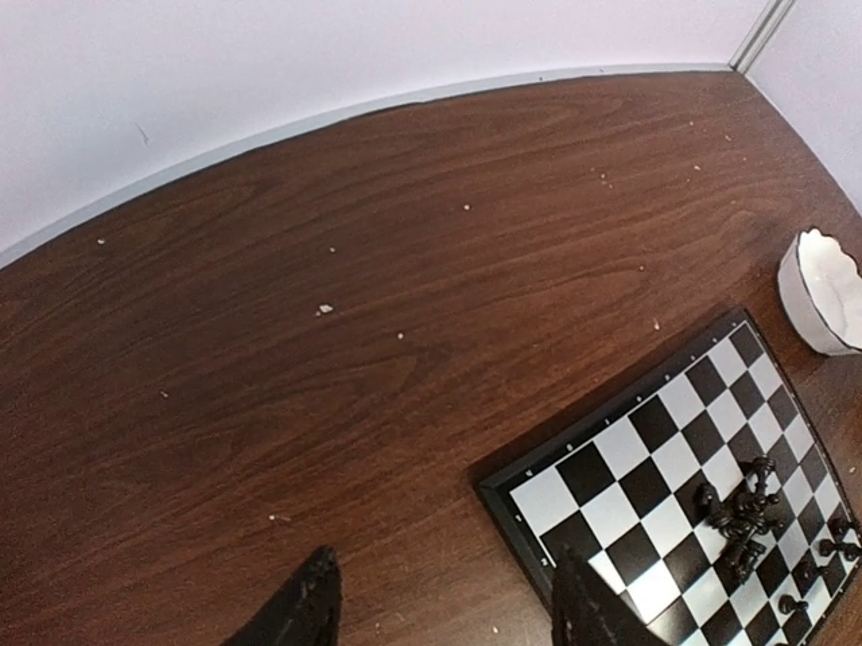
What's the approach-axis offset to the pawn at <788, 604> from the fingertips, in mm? 69 mm from the fingertips.
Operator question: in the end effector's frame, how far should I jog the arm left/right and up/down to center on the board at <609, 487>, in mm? Go 102 mm to the right and 109 mm down.
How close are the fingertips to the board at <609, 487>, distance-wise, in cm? Estimated at 20.4 cm.
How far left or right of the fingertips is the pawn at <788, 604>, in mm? Estimate: 261 mm to the right.
